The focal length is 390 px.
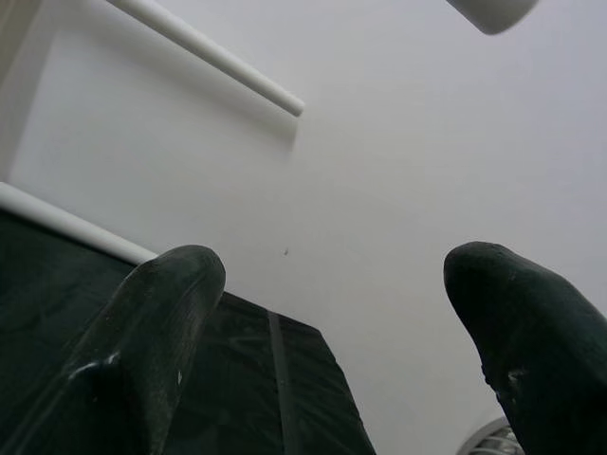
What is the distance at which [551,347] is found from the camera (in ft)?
0.205

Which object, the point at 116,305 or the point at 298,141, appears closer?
the point at 116,305

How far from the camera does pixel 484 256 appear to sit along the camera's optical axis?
0.290 feet

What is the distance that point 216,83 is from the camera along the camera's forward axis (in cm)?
57.9

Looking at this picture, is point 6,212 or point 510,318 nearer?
point 510,318

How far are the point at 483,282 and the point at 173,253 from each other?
0.069 metres

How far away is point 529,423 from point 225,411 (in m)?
0.334

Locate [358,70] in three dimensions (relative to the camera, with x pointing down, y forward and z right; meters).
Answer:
(-0.237, 0.598, 0.088)

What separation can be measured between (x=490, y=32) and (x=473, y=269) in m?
0.132

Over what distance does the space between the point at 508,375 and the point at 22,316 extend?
39.9cm

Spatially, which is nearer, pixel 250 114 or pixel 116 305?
pixel 116 305

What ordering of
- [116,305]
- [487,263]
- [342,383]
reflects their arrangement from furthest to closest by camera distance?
[342,383], [487,263], [116,305]

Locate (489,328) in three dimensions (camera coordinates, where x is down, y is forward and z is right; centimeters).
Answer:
(2.2, 7.9, 3.9)

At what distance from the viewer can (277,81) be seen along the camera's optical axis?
1.918ft

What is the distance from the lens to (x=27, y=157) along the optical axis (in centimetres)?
58.1

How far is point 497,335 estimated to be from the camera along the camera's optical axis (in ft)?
0.250

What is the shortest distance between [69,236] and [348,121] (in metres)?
0.459

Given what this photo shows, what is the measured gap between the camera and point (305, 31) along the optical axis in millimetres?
575

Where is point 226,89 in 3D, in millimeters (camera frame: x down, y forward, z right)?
(-202, 583, -116)

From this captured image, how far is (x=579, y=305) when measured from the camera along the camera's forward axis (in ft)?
0.209

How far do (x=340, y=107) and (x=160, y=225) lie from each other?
1.132 ft

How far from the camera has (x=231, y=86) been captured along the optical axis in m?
0.581

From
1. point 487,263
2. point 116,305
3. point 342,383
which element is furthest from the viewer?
point 342,383
